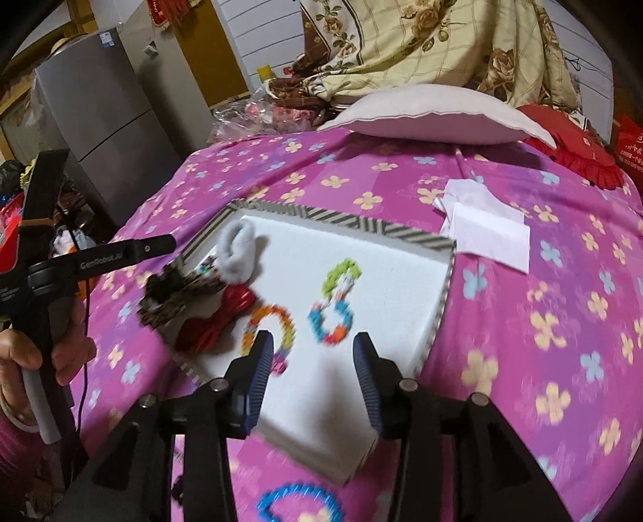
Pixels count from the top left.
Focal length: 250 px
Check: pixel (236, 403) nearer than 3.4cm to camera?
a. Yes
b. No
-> b. No
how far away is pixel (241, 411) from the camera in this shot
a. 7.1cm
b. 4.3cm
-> a. 7.1cm
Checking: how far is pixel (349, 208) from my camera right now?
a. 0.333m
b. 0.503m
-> a. 0.333m
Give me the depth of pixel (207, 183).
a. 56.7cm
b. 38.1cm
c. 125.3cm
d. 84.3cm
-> a. 56.7cm
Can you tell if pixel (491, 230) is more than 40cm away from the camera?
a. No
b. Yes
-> a. No
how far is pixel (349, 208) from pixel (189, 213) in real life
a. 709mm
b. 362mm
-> b. 362mm
